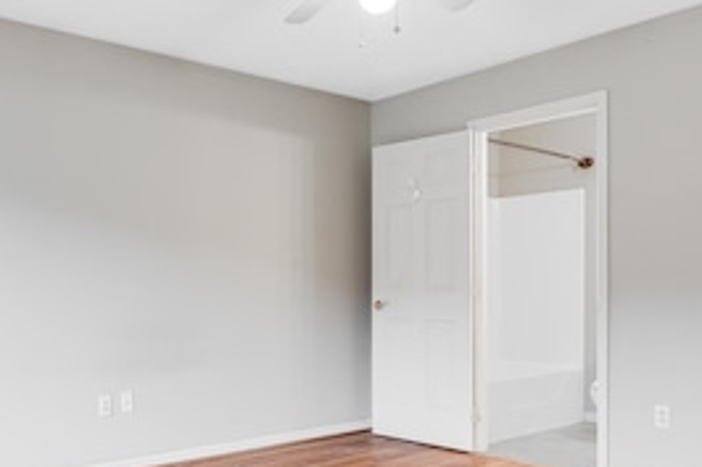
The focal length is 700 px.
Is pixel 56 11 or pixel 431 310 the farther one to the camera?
pixel 431 310

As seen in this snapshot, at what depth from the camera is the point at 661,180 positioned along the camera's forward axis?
3.81 meters

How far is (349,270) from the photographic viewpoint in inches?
198

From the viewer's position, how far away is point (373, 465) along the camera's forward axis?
4066 mm

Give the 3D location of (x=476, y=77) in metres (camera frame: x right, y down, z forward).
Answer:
(0.74, -0.95, 4.63)

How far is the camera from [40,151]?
11.4 feet

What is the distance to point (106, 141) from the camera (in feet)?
12.4

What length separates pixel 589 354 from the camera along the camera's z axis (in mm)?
5729

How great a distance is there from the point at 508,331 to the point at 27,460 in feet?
13.1

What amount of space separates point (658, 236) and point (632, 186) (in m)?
0.30

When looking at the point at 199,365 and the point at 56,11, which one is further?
the point at 199,365

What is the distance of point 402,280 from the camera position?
484cm

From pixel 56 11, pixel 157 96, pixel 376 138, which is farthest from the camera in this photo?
pixel 376 138

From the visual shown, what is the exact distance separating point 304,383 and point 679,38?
2.88 m

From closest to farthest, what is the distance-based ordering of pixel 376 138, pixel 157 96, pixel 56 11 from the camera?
pixel 56 11, pixel 157 96, pixel 376 138

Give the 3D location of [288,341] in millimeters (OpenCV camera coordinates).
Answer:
(-441, 733, 4597)

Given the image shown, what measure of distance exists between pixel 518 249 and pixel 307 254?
2.21m

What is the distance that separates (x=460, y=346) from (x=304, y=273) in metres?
1.12

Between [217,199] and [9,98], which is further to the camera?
[217,199]

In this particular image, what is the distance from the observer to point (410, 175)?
4.83m

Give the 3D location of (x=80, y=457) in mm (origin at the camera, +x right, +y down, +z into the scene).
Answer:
(-1462, 1208, 3497)

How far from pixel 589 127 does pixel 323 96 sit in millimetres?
2331

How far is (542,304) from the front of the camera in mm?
5956
